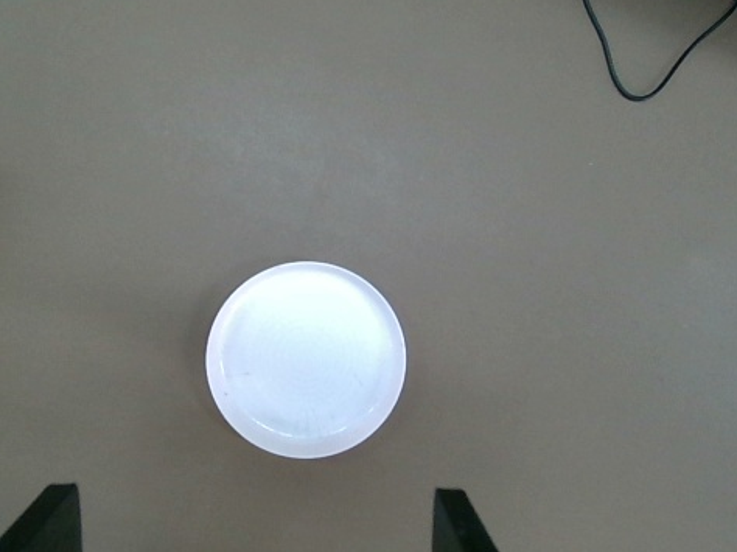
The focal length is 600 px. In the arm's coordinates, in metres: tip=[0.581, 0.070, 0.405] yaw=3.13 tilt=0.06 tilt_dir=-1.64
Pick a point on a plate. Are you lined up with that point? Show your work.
Plate: pixel (307, 344)
Spot straight below the gripper: (285, 322)
Gap right in the picture ≈ 0.019 m
Gap up in the picture ≈ -0.021 m
Picture right, in the arm's axes = (cos(yaw), sin(yaw)) = (cos(3.13), sin(3.13)) = (-1.000, 0.012)
Picture up, in the arm's axes = (-sin(yaw), cos(yaw)) = (-0.012, -1.000)
Move = gap right × picture right + gap up × picture up = 0.019 × (-1.000, 0.012) + (-0.021) × (-0.012, -1.000) = (-0.019, 0.021) m
New position = tip + move = (0.581, 0.070) + (-0.019, 0.021) = (0.562, 0.091) m
Length of the move = √((-0.019)² + 0.021²) = 0.028 m
Lined up (within 0.02 m)? 0.028 ≥ 0.02, so no
